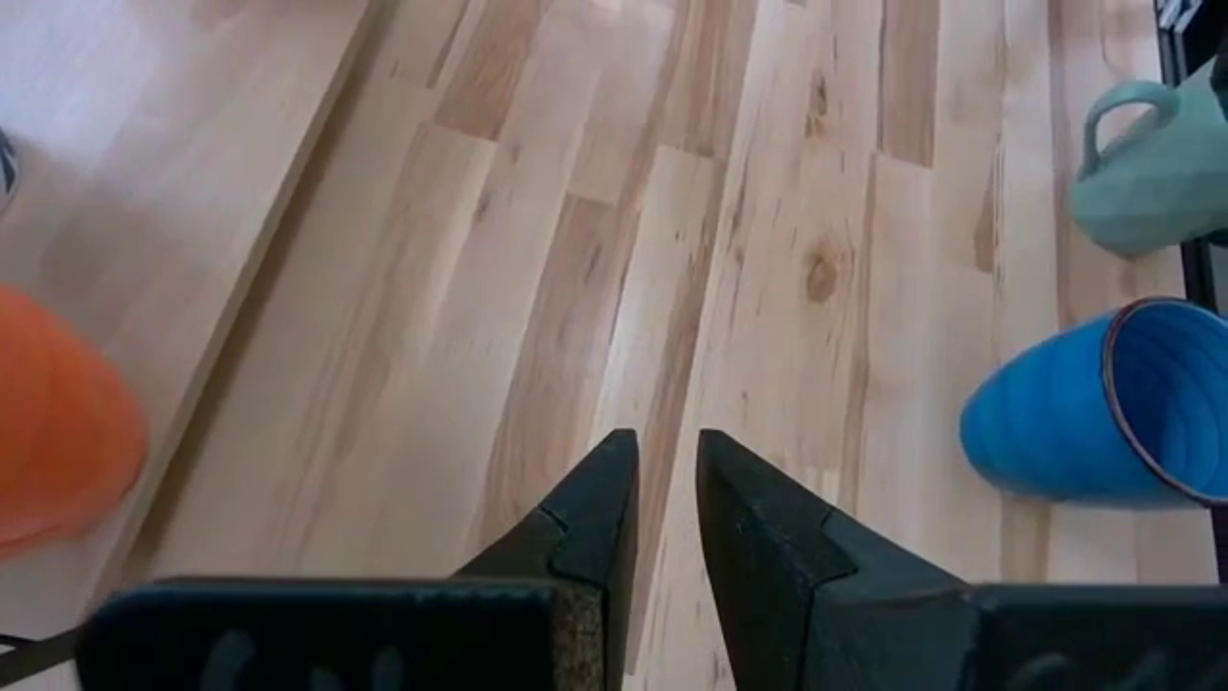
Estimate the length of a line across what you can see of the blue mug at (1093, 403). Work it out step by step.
True size ≈ 8.0 cm
Opposite edges: (1093, 321), (1093, 503)
Apparent size = 503 - 321 = 182 px
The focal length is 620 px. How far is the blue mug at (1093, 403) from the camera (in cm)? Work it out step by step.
Distance = focal length · true size / apparent size = 620 · 8.0 / 182 = 27.3 cm
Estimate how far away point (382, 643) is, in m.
0.035
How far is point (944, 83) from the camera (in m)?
0.423
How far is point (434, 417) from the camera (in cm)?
29.5
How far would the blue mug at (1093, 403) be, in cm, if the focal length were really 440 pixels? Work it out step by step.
Distance = focal length · true size / apparent size = 440 · 8.0 / 182 = 19.3 cm
